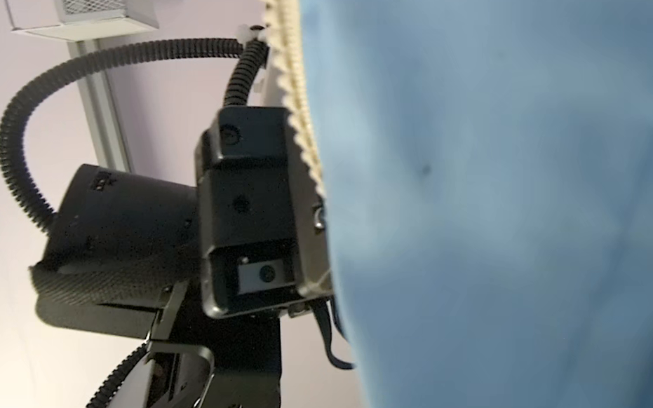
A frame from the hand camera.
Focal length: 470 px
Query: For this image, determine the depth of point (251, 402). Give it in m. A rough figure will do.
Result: About 0.28 m.
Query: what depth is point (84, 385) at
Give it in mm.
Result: Roughly 779 mm from the viewpoint.
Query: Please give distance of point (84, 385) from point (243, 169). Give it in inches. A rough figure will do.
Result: Straight line: 28 in.
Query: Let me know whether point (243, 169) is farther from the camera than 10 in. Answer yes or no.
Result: no
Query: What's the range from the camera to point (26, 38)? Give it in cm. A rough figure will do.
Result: 66 cm, roughly.
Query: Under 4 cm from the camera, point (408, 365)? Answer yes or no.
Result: no
